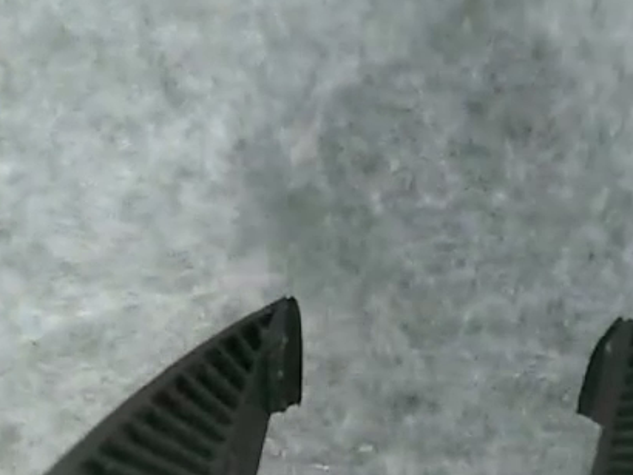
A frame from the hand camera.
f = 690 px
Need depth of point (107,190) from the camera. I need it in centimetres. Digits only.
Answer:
15.0
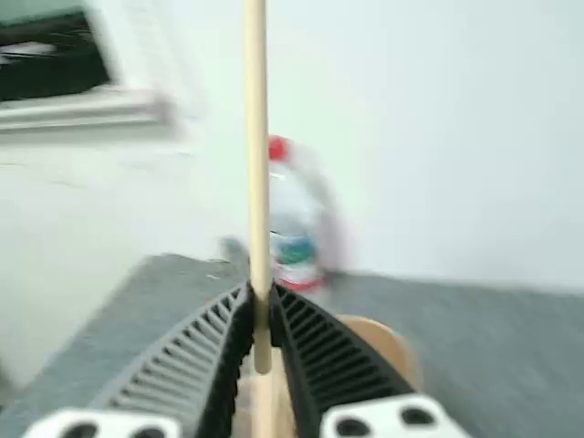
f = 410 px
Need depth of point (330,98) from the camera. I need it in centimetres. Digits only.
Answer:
47.5
